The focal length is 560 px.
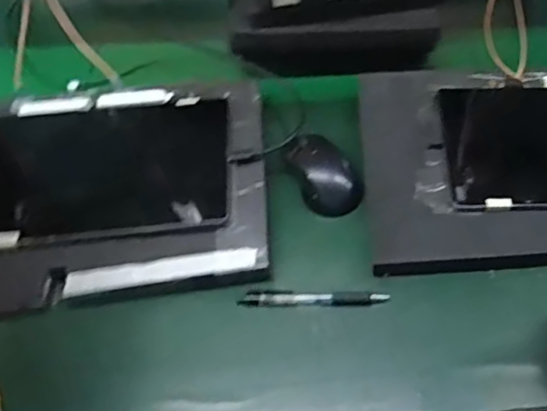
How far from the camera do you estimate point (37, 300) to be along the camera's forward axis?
56.0 centimetres

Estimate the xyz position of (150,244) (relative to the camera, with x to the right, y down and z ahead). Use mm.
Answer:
(-111, 38, 565)

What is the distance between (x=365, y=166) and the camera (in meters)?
0.60

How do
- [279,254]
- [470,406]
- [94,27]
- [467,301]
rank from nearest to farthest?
[470,406] → [467,301] → [279,254] → [94,27]

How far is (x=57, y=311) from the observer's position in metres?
0.56

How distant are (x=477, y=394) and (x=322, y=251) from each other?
0.20 metres

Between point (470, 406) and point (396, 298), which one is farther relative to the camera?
point (396, 298)

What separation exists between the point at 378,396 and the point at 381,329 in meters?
0.06

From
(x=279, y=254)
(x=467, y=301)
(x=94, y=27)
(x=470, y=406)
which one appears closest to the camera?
(x=470, y=406)

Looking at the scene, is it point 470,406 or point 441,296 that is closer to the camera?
point 470,406

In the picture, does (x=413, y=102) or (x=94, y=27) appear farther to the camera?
(x=94, y=27)

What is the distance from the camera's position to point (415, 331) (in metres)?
0.51

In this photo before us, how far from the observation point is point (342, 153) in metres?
0.61

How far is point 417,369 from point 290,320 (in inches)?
4.87

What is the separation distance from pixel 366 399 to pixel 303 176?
0.24 m

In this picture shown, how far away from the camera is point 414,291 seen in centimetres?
52.8

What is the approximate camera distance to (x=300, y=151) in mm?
614

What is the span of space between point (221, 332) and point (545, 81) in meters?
0.46

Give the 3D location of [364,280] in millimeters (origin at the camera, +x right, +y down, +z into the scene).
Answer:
(89, 73, 536)

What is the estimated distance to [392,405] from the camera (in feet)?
1.52

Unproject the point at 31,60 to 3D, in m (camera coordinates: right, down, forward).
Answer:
(-0.272, -0.167, 0.734)

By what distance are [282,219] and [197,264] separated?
0.10m

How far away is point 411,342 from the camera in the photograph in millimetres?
499
